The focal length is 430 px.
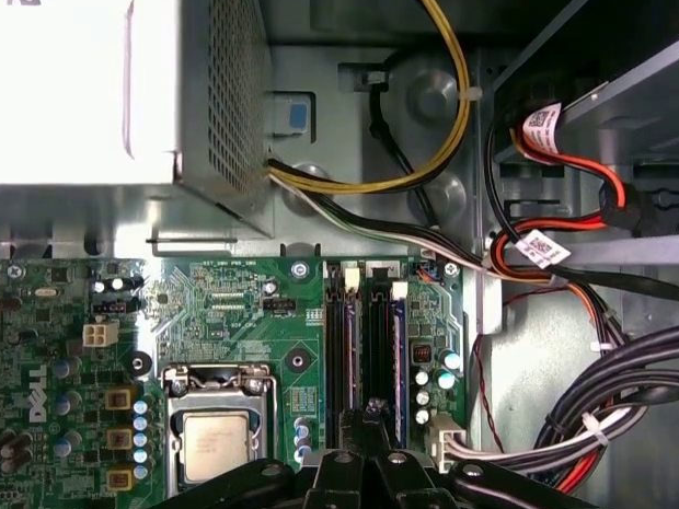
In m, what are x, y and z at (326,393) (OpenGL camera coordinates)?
(-0.006, -0.066, -0.204)

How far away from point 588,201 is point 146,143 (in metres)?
0.223

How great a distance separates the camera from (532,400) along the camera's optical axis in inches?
9.04

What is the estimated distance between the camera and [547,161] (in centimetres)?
15.7

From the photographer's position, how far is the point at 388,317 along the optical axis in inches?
7.77

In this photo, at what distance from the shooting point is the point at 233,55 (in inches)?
4.54

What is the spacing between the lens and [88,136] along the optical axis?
6.6cm

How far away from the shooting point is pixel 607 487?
0.232 meters

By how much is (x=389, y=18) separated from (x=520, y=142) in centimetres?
8.3

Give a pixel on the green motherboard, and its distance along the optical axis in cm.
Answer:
(228, 305), 20.6 cm

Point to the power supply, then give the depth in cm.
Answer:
[84,88], 6.6 cm

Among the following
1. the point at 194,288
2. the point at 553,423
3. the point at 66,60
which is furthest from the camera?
the point at 194,288

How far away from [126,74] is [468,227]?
0.186 m

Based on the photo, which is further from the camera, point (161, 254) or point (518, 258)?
point (161, 254)

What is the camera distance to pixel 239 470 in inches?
4.04

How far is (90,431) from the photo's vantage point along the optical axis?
7.90 inches

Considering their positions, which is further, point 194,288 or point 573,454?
point 194,288

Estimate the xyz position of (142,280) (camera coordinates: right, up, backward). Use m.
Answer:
(-0.093, -0.012, -0.204)

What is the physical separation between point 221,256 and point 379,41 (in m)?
0.134
